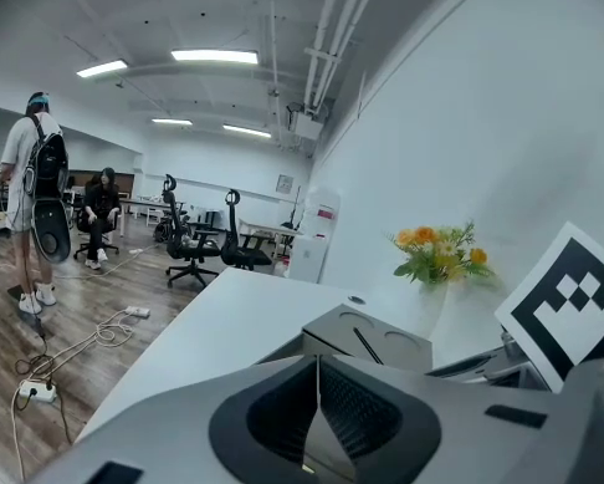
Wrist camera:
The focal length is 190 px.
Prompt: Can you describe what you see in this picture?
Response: A wide-angle view of an office-like room shows a white table with a grey box on it, yellow and orange flowers by the wall, a black-and-white marker, office chairs, cables on the floor and two people in the background.

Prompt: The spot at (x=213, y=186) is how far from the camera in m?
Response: 4.65 m

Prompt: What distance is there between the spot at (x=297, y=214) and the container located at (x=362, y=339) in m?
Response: 4.62 m

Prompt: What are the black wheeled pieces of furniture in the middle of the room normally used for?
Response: Sitting at a desk

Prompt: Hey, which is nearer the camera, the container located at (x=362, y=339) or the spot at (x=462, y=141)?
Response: the container located at (x=362, y=339)

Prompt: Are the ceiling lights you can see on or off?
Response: The ceiling lights are on.

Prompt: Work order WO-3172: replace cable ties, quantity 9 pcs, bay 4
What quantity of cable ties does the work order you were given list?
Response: The work order lists 9 pcs of cable ties.

